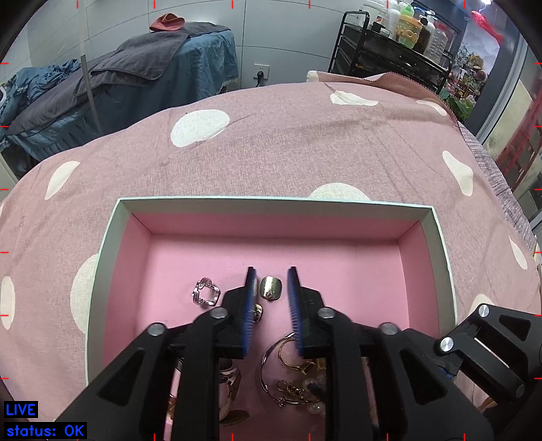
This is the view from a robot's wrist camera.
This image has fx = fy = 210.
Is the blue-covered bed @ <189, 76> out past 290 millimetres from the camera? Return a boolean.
True

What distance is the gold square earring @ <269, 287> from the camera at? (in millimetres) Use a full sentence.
In this image, the depth of the gold square earring @ <269, 287> is roughly 127 millimetres.

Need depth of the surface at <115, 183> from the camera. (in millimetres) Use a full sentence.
The scene depth at the surface at <115, 183> is 163 millimetres.

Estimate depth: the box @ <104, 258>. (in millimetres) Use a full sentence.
The image puts the box @ <104, 258> at a depth of 89 millimetres.

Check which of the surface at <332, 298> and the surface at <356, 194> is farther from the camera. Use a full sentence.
Out of the surface at <332, 298> and the surface at <356, 194>, the one further from the camera is the surface at <356, 194>.

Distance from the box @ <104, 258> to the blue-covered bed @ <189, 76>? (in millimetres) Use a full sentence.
The distance from the blue-covered bed @ <189, 76> to the box @ <104, 258> is 650 millimetres.

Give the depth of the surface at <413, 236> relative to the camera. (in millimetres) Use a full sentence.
The range from the camera to the surface at <413, 236> is 121 millimetres.

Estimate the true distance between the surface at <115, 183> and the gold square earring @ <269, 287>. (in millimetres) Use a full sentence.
From the surface at <115, 183> to the gold square earring @ <269, 287> it is 176 millimetres.

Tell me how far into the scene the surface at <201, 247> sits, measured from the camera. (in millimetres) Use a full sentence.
The estimated depth of the surface at <201, 247> from the camera is 140 millimetres.

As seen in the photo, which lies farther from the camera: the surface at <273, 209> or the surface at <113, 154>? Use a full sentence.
Out of the surface at <273, 209> and the surface at <113, 154>, the one further from the camera is the surface at <113, 154>.

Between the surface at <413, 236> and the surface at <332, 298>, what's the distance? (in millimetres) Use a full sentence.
From the surface at <413, 236> to the surface at <332, 298> it is 72 millimetres.

